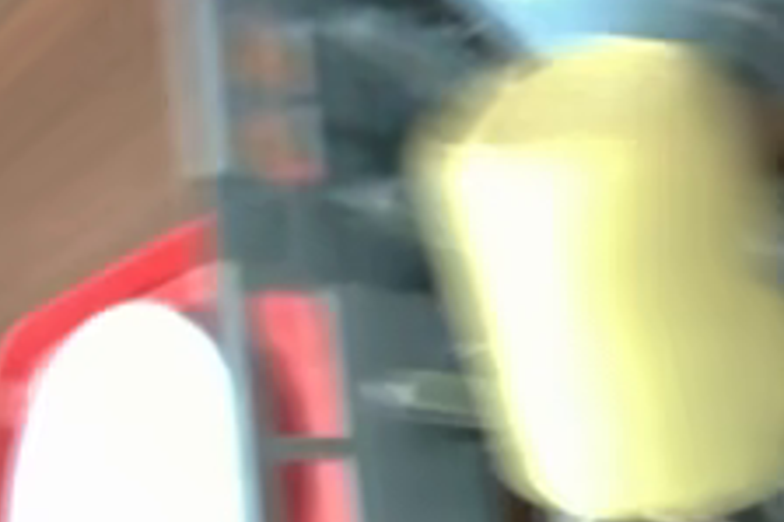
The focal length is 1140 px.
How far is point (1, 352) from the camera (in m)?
0.601
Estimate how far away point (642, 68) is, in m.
0.219
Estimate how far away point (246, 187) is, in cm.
34.2
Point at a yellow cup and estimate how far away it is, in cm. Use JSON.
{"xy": [645, 352], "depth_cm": 22.5}
